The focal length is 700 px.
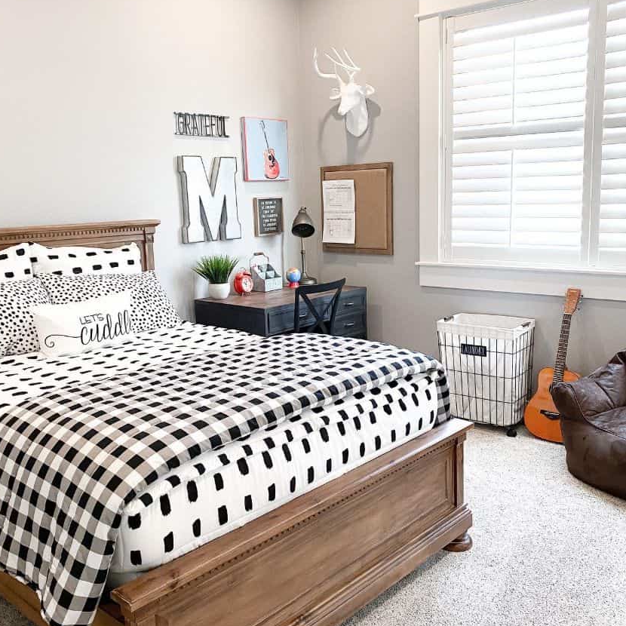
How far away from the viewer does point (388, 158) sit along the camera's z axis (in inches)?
174

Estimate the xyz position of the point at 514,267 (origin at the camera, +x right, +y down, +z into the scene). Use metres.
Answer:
(1.14, -0.26, 3.95)

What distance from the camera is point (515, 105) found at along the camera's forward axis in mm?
3834

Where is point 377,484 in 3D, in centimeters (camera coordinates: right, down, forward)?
(21, 56, 230)

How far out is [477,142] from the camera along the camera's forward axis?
4028mm

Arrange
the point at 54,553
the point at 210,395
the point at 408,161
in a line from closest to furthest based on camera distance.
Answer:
the point at 54,553 → the point at 210,395 → the point at 408,161

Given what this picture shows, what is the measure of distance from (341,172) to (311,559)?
3.05m

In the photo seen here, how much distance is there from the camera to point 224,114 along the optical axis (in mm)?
4309

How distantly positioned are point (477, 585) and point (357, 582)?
477 millimetres

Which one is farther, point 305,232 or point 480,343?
point 305,232

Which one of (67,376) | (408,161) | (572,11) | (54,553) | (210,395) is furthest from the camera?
(408,161)

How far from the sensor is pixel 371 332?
4728 mm

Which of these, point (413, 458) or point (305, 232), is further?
point (305, 232)

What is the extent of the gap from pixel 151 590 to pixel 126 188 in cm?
267

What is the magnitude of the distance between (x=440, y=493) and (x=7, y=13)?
293cm

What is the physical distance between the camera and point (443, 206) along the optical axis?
13.9 feet

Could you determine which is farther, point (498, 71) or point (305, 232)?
point (305, 232)

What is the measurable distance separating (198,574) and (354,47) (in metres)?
3.65

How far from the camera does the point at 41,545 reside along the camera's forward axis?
1.82 metres

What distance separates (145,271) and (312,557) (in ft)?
7.28

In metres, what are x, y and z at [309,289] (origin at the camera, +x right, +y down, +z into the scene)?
(-0.02, -0.13, 3.77)

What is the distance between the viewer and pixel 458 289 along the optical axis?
13.9ft

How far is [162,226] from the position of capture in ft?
13.3
